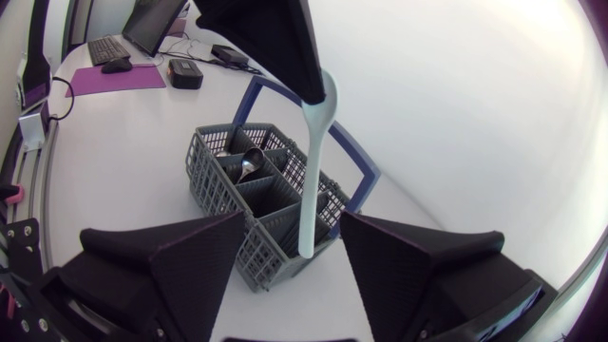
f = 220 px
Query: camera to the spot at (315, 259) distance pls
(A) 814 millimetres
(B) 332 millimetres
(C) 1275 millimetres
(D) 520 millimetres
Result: B
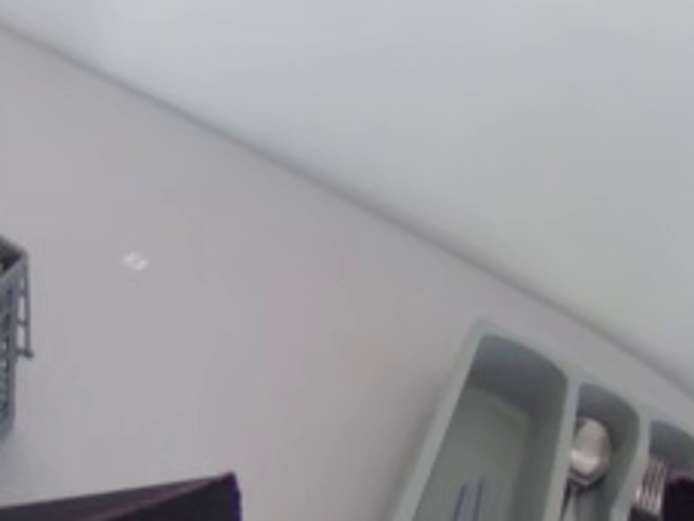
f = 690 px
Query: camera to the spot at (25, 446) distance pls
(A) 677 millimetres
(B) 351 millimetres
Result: B
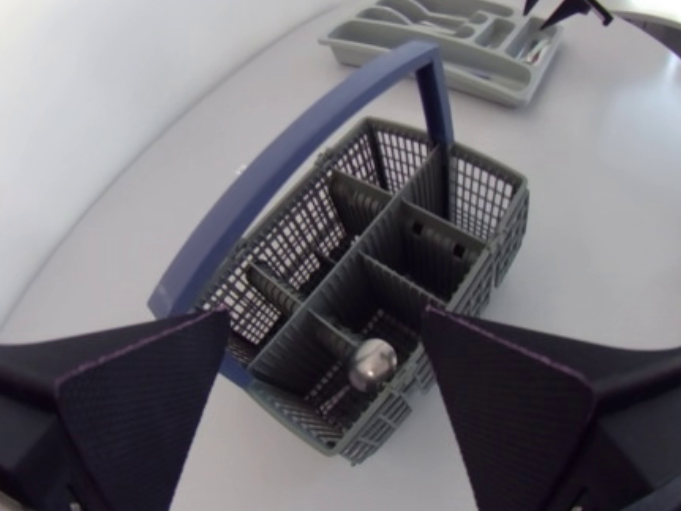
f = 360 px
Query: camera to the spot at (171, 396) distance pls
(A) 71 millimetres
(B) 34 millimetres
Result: A
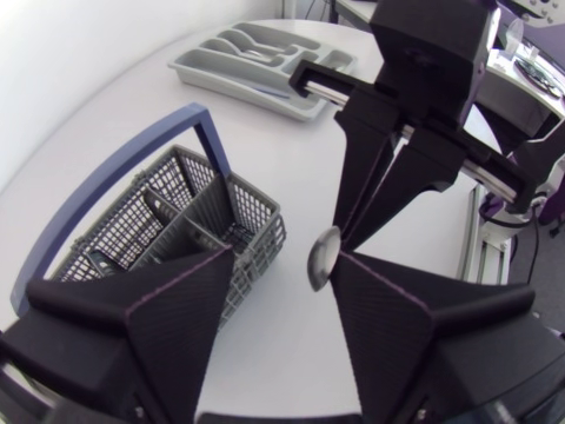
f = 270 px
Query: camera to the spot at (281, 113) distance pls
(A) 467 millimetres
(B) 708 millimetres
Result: A
